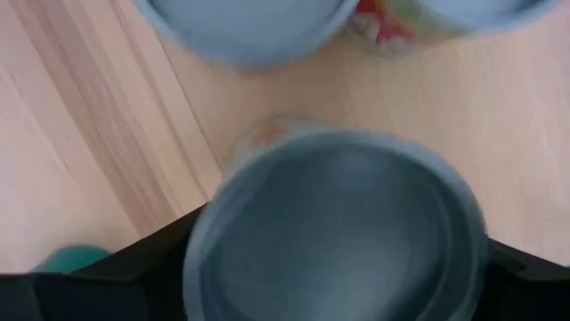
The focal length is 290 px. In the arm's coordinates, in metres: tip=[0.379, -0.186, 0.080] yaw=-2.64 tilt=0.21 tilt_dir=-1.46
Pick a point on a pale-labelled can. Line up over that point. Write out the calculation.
Pale-labelled can: pixel (339, 233)
Spot straight below the gripper: (310, 210)
Offset right in the picture ≈ 0.002 m
Offset up in the picture ≈ 0.006 m (as if seen from straight overhead; perspective puts the point's pixel below the landing spot)
Picture right, in the arm's axes = (cos(yaw), sin(yaw)) = (cos(-2.64), sin(-2.64)) = (-0.877, -0.481)
Picture up, in the arm's axes = (-sin(yaw), cos(yaw)) = (0.481, -0.877)
Move = offset right × picture right + offset up × picture up = 0.002 × (-0.877, -0.481) + 0.006 × (0.481, -0.877) = (0.001, -0.006) m
New position = tip + move = (0.379, -0.186) + (0.001, -0.006) = (0.380, -0.192) m
Distance to move = √(0.001² + (-0.006)²) = 0.006 m
Lined up before moving (within 0.02 m)? 0.006 < 0.02, so yes
